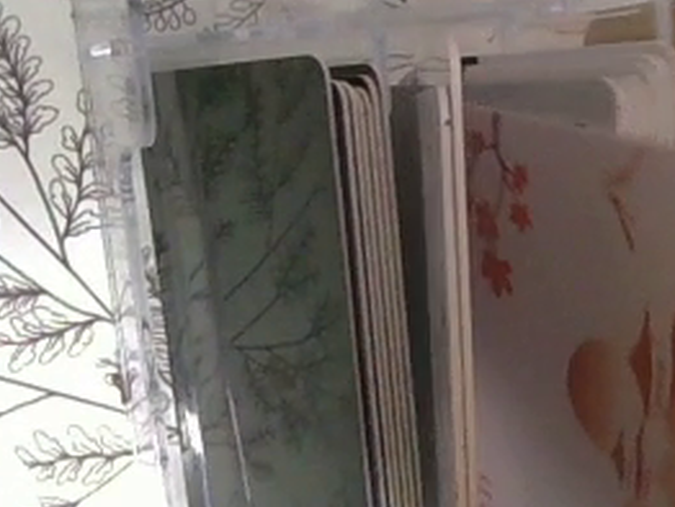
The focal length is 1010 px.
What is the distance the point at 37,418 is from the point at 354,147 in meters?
0.091

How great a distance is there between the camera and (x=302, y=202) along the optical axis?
0.105 meters

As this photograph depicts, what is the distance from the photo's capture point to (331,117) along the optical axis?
0.317 feet

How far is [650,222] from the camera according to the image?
8.8 cm

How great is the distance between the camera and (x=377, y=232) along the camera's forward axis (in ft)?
0.322

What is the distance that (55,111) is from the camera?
15.9 centimetres

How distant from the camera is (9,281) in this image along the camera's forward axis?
0.527 feet

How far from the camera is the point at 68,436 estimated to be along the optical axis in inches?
6.55

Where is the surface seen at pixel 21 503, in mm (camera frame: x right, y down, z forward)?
(-49, 39, 166)

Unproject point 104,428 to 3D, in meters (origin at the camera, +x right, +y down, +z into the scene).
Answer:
(-0.037, 0.028, 0.168)

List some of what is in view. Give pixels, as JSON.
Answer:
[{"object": "clear rack", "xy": [130, 256]}]

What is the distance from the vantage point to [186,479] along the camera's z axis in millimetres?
164
